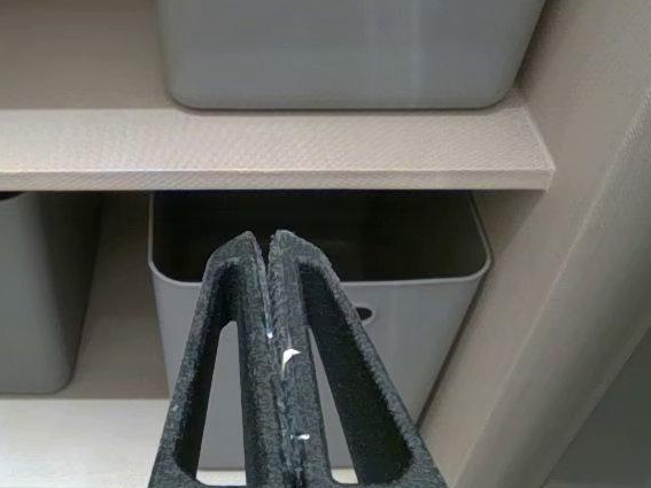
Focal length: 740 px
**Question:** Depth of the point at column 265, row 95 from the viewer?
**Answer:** 48.3 cm

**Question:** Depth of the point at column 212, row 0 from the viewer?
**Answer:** 42.9 cm

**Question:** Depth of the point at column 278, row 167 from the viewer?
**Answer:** 46.5 cm

